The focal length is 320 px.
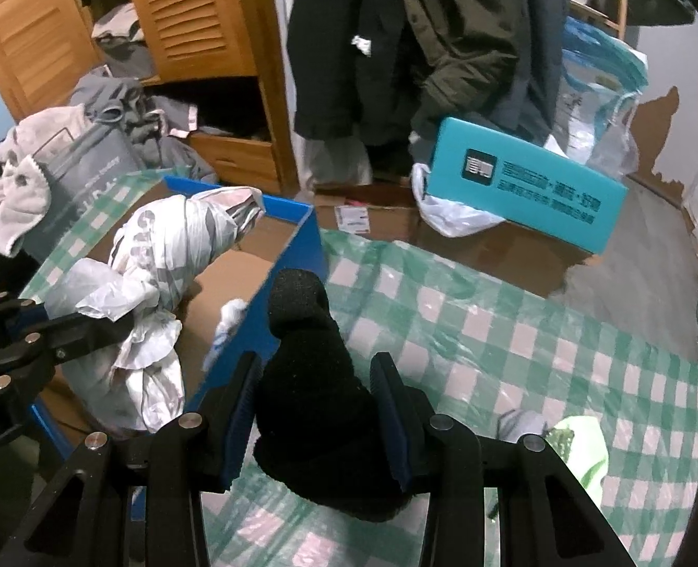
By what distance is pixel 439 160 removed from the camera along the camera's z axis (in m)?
0.47

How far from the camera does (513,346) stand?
31.7 cm

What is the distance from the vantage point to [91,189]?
0.49 metres

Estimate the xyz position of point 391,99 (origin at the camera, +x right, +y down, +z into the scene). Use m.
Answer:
(0.081, -0.321, 0.497)

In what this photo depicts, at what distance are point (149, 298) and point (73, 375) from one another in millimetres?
56

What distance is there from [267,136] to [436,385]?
32.63 inches

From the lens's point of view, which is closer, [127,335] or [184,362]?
[127,335]

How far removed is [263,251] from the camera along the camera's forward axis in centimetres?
37.7

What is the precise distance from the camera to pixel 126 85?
2.053 feet

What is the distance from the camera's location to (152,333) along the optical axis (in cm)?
12.0

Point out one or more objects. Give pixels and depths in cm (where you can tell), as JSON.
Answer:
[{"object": "grey sock", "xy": [519, 423], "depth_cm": 24.3}, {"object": "green checked cloth", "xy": [511, 340], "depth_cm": 32.0}, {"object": "teal box", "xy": [527, 183], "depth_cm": 43.6}, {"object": "black knitted sock", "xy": [313, 382], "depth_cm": 9.4}, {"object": "wooden wardrobe", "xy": [182, 37], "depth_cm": 56.3}, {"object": "light green cloth", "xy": [584, 449]}]

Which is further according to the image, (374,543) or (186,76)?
(186,76)

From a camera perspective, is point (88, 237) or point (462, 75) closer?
point (462, 75)

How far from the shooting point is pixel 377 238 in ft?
2.54

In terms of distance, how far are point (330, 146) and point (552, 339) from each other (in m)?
0.66

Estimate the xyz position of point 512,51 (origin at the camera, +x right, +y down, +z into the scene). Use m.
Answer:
(0.236, -0.313, 0.314)

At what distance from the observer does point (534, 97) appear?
38.5cm

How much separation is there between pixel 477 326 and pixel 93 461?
0.34 metres
